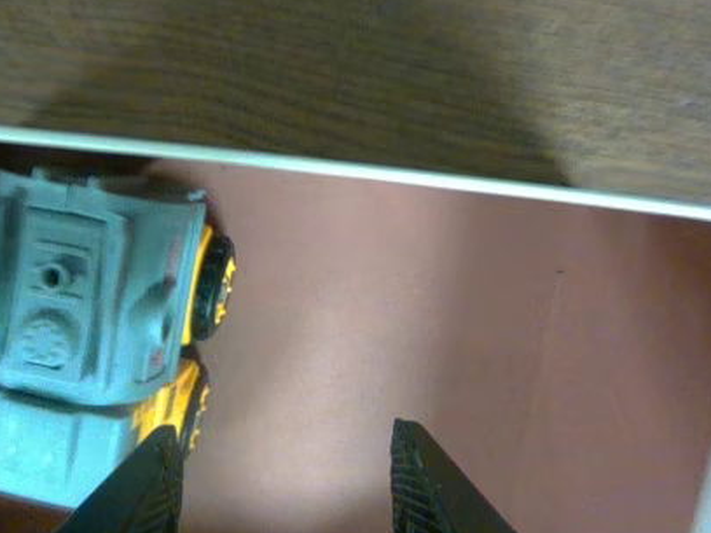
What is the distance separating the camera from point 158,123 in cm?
17.9

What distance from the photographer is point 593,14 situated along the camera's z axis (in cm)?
18.7

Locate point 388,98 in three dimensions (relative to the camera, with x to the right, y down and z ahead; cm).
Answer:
(1.0, -5.4, 18.5)

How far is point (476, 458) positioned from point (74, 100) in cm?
18.5

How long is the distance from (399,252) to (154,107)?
0.094 m

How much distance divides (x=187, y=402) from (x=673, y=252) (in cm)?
16.5

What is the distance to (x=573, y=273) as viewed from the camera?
0.201 meters

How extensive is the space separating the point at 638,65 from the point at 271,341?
148 millimetres

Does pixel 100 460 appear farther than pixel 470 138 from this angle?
No

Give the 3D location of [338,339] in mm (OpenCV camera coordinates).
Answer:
(-7, 25, 197)

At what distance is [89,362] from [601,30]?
0.180 meters

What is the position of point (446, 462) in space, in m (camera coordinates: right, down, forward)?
(0.012, 0.027, 0.082)

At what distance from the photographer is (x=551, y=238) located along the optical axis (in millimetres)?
198

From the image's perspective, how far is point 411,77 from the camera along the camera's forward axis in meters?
0.185

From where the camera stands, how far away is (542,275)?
199 millimetres

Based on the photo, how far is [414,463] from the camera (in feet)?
0.264

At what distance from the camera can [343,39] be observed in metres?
0.181

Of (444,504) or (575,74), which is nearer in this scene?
(444,504)

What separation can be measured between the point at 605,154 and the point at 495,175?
0.117 ft

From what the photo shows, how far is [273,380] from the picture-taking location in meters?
0.197

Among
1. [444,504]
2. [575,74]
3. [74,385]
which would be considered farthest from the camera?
[575,74]

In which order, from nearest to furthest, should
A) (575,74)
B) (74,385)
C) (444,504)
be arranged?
(444,504) → (74,385) → (575,74)
